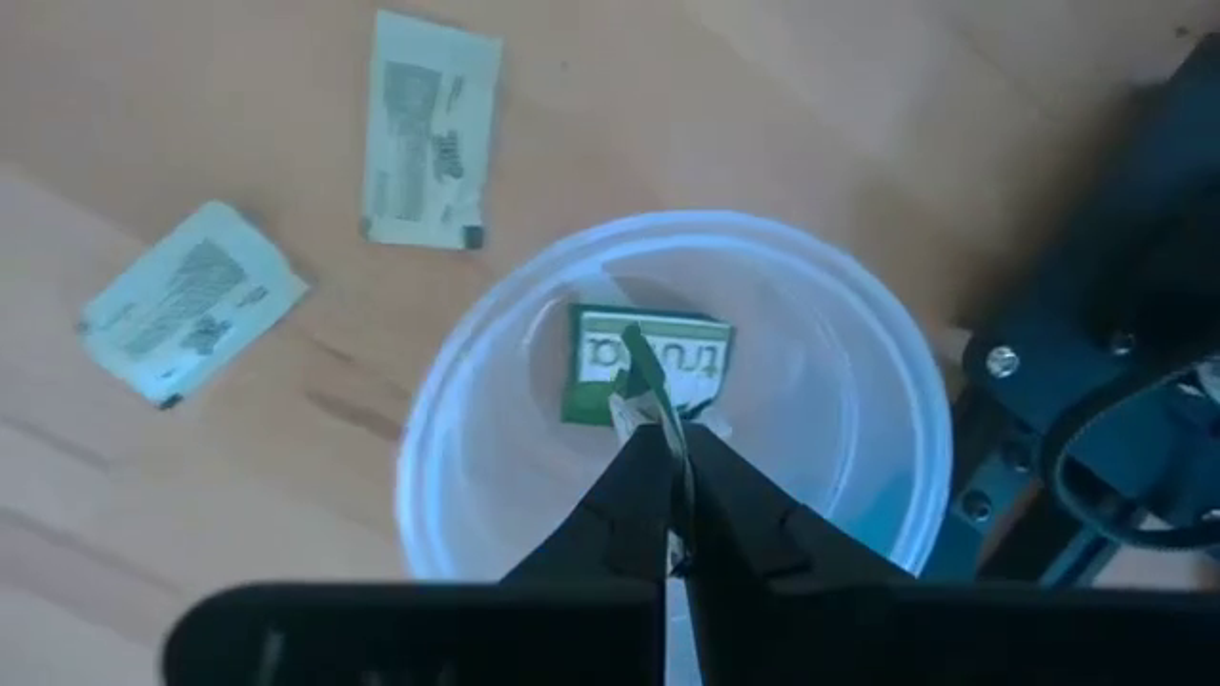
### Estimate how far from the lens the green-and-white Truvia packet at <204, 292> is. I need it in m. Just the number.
0.180

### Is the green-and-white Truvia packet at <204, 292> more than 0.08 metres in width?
No

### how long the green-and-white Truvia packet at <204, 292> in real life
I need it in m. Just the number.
0.062

